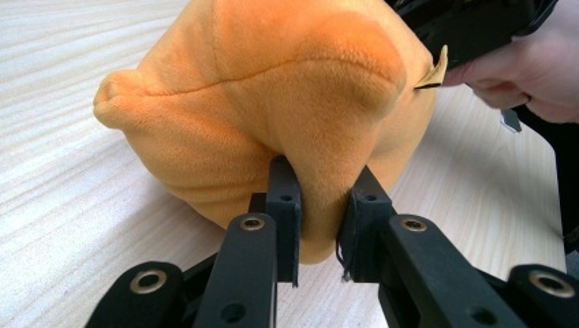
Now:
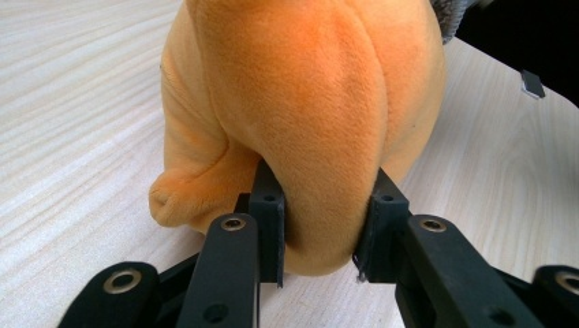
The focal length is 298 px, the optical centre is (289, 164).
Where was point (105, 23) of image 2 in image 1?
[112, 18]
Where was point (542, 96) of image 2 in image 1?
[519, 130]
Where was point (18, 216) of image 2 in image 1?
[5, 191]
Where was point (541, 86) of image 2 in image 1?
[518, 122]
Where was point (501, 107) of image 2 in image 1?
[482, 136]
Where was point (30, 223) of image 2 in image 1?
[17, 199]
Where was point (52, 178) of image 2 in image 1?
[45, 157]
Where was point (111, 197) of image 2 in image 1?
[103, 182]
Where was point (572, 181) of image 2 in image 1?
[543, 209]
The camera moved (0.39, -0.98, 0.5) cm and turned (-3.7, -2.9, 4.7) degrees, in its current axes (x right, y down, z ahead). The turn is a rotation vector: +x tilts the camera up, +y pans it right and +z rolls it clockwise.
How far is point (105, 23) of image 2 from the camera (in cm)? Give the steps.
In image 1: (112, 18)
Lens distortion: small
With the camera's turn undone = (112, 18) rotated by (3.7, 2.9, -4.7) degrees = (114, 13)
Disparity in y = 13 - 23 = -10 px
Pixels from centre = 13 - 164 = -151 px
Depth = (focal length * move down - pixels from centre * move ahead) / disparity = (298 * (-0.98) - (-151) * 0.5) / (-10) = (-292.04 - (-75.5)) / (-10) = -216.54 / (-10) = 21.7 cm
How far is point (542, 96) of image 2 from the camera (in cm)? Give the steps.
In image 1: (519, 130)
Lens distortion: small
With the camera's turn undone = (519, 130) rotated by (3.7, 2.9, -4.7) degrees = (542, 88)
Disparity in y = 88 - 96 = -8 px, too small to triangulate
Depth by eye: about 32.7 cm
